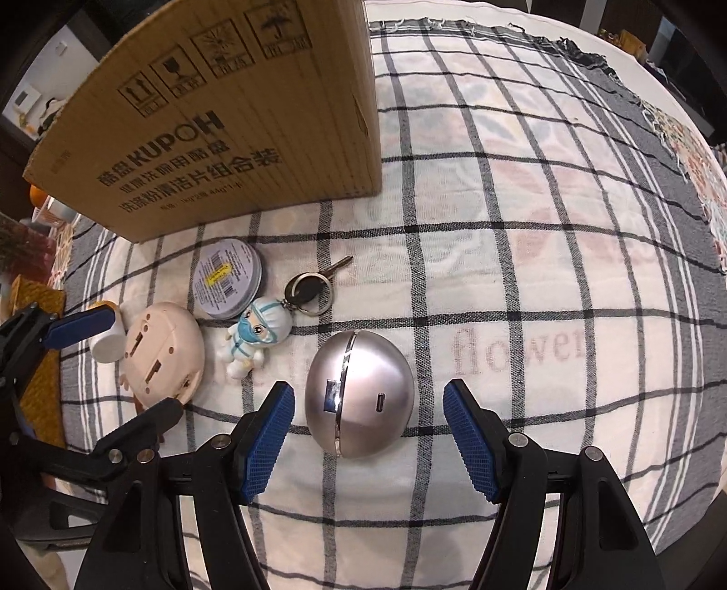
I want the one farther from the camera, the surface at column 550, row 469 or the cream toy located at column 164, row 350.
The cream toy located at column 164, row 350.
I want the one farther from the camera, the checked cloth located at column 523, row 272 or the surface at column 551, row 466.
The checked cloth located at column 523, row 272.
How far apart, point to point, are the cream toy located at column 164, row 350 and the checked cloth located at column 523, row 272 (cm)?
21 cm.
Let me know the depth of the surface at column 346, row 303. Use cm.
15 cm.
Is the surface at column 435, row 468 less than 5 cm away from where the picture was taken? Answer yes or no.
No.
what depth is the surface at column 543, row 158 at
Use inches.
6 in.
